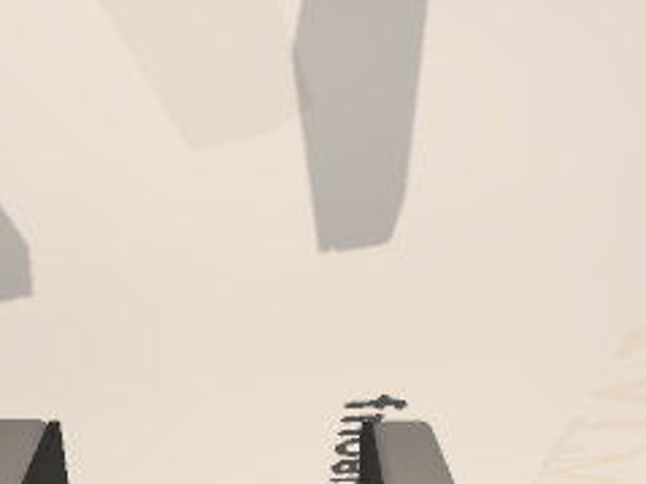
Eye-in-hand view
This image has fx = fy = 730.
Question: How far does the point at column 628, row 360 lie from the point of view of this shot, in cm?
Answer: 15.2 cm

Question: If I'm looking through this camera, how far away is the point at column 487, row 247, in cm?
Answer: 11.7 cm

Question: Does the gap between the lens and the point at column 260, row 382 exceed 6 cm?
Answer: Yes

